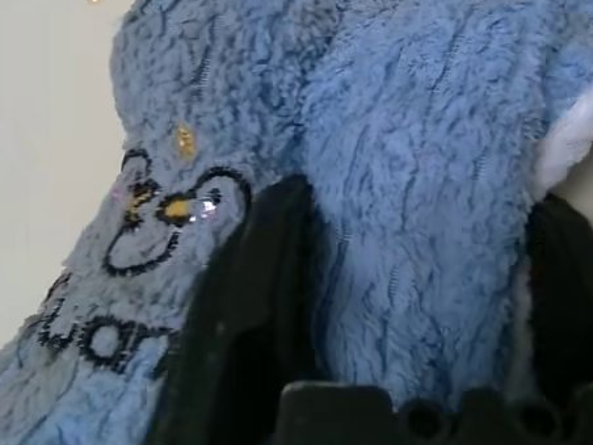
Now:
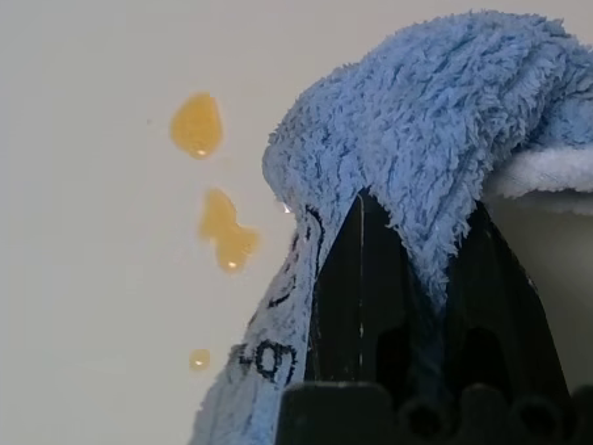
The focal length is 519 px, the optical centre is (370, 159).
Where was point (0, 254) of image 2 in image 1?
out of view
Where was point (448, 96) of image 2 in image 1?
moved
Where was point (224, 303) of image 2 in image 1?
out of view
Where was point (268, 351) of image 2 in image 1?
on the gripper
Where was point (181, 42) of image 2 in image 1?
out of view
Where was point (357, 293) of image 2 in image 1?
on the gripper
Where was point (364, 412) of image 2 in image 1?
on the gripper
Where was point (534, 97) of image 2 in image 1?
moved
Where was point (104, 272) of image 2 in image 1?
out of view
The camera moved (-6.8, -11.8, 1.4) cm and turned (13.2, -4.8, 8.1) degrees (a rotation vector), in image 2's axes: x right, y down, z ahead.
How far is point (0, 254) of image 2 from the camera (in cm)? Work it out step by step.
In image 1: out of view, so can't triangulate
Depth ≈ 24.3 cm
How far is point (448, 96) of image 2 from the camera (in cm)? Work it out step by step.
In image 1: it moved, so can't triangulate
Depth ≈ 9.8 cm
